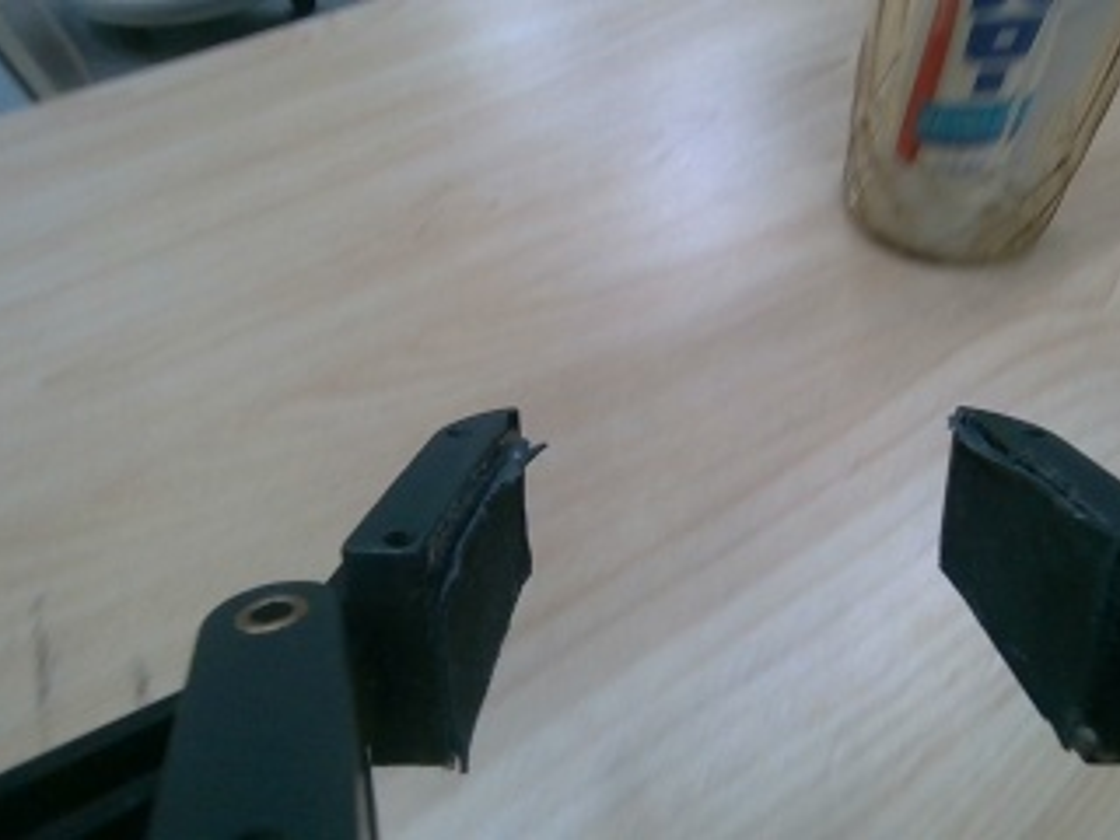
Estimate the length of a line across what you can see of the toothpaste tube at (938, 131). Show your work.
Physical size ≈ 6.8 cm
Edge pixels: (852, 131), (1093, 131)
Apparent size = 1093 − 852 = 241 px
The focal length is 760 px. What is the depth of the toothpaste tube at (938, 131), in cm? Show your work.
Depth = focal length × physical size ÷ apparent size = 760 × 6.8 ÷ 241 = 21.4 cm
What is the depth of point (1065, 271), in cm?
24.9
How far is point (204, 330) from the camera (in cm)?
24.8
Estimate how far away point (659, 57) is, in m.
0.337
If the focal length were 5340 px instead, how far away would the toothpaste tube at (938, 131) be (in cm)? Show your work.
Depth = focal length × physical size ÷ apparent size = 5340 × 6.8 ÷ 241 = 150.7 cm
